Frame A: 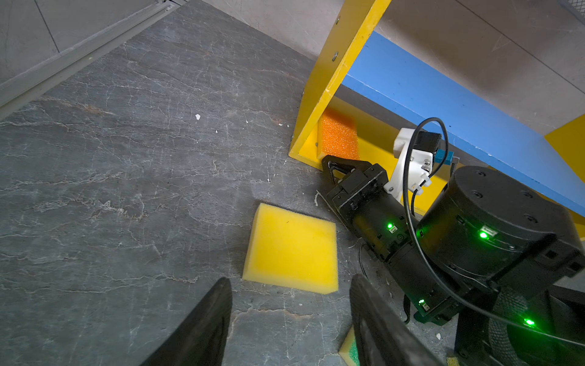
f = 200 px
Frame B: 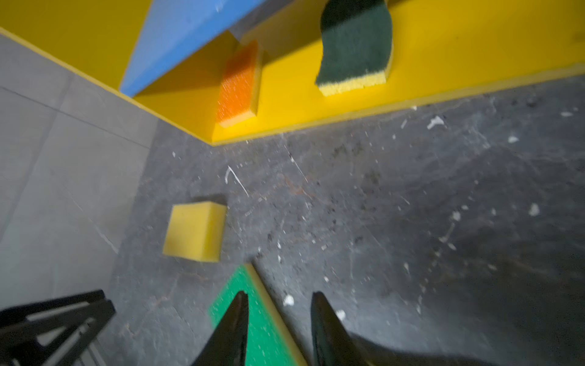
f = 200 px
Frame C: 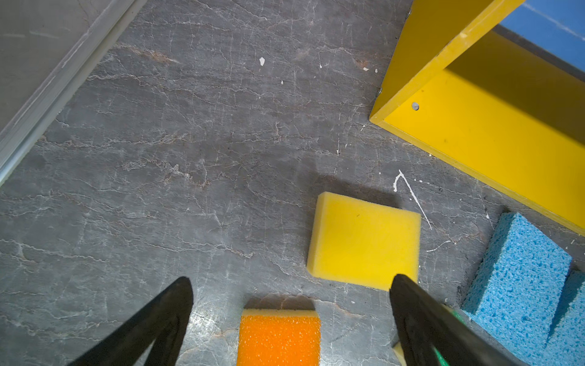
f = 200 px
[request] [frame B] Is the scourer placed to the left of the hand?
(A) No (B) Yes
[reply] A
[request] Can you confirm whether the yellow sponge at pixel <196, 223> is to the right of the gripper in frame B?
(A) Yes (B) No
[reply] B
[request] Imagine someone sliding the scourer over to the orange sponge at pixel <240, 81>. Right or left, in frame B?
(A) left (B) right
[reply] A
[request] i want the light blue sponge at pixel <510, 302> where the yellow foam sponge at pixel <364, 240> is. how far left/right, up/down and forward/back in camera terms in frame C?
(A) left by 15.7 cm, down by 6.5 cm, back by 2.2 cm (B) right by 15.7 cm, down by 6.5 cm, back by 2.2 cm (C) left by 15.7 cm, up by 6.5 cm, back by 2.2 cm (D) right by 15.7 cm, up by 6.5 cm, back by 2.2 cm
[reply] C
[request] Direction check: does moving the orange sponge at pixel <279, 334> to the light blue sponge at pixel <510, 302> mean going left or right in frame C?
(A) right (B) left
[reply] A
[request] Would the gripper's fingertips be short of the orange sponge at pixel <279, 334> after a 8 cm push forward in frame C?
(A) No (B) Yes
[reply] A
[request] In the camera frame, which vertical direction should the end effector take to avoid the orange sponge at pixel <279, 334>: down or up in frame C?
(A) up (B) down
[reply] A
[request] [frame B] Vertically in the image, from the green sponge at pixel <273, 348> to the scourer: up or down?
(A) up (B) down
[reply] A
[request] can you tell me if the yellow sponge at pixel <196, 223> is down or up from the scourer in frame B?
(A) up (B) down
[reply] B
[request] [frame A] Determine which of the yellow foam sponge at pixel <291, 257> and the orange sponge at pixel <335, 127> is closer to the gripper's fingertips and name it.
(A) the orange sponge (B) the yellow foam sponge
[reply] B
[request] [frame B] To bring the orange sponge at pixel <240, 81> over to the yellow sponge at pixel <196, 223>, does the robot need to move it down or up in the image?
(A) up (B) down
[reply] B
